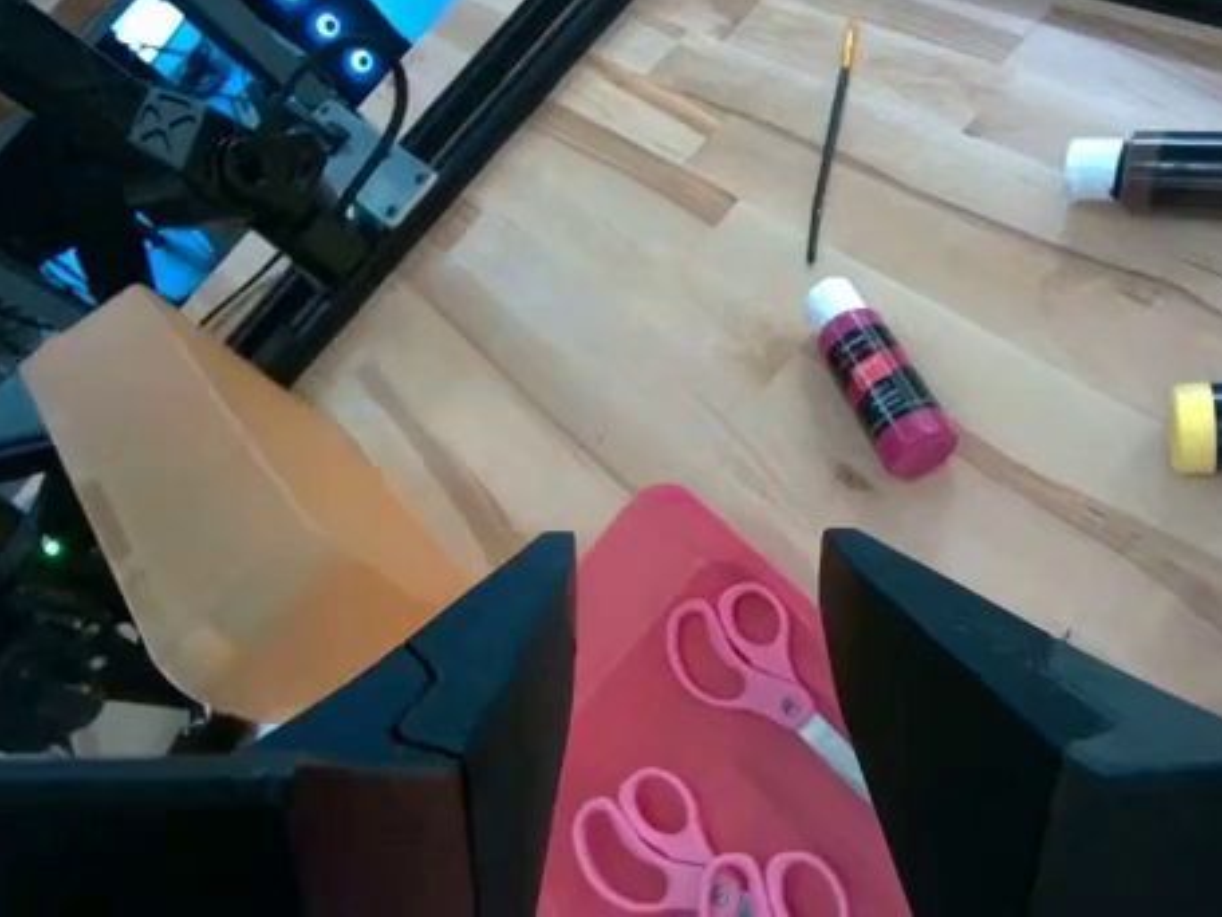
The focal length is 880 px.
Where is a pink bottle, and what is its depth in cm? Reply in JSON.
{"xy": [909, 430], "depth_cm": 36.1}
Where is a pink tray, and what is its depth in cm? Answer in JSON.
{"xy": [671, 556], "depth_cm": 39.8}
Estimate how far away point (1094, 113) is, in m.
0.419
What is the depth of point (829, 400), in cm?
42.1
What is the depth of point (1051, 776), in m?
0.061
